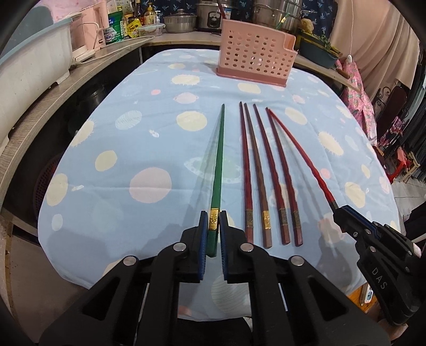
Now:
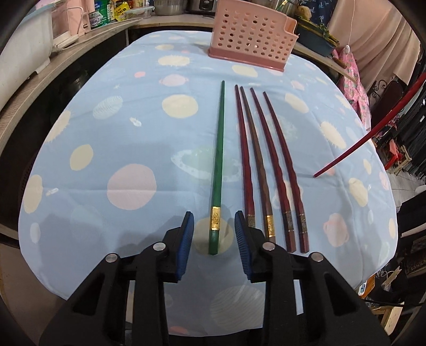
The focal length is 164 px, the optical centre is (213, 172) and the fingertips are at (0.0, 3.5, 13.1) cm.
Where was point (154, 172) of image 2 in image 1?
[170, 174]
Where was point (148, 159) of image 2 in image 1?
[165, 164]
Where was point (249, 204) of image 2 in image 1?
[248, 202]
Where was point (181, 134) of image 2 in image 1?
[193, 144]
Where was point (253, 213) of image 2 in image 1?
[251, 209]
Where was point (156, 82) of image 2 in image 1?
[170, 99]
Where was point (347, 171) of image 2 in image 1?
[344, 175]
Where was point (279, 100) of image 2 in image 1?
[279, 114]
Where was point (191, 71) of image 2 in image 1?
[201, 90]
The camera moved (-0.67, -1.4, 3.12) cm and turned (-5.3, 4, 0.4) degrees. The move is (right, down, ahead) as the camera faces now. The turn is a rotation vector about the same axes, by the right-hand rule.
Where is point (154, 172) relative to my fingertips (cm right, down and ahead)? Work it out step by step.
Same point in image 1: (170, 174)
Lens distortion: small
Corrected for the turn = (170, 174) rotated by (5.3, -4, -0.4) degrees = (157, 159)
Disparity in y = 159 - 172 = -13 px
Pixels from centre = 159 - 172 = -13 px
Depth = (focal length * move down - pixels from centre * move ahead) / disparity = (164 * (-1.4) - (-13) * 3.12) / (-13) = (-229.6 - (-40.56)) / (-13) = -189.04 / (-13) = 14.5 cm
Right of the camera: about -5.4 cm
Down from the camera: about 0.0 cm
From the fingertips = (right, down, depth) - fingertips = (-5.4, 0.0, 14.5) - (0.0, 3.5, 13.1) = (-5.4, -3.5, 1.4) cm
Would the fingertips close on that exact spot? no
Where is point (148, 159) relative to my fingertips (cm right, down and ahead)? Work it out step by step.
Same point in image 1: (165, 164)
Lens distortion: small
Corrected for the turn = (165, 164) rotated by (5.3, -4, -0.4) degrees = (152, 149)
Disparity in y = 149 - 159 = -10 px
Pixels from centre = 149 - 172 = -23 px
Depth = (focal length * move down - pixels from centre * move ahead) / disparity = (164 * (-1.4) - (-23) * 3.12) / (-10) = (-229.6 - (-71.76)) / (-10) = -157.84 / (-10) = 15.8 cm
Right of the camera: about -6.6 cm
Down from the camera: about -1.3 cm
From the fingertips = (right, down, depth) - fingertips = (-6.6, -1.3, 15.8) - (0.0, 3.5, 13.1) = (-6.6, -4.8, 2.7) cm
Would the fingertips close on that exact spot? no
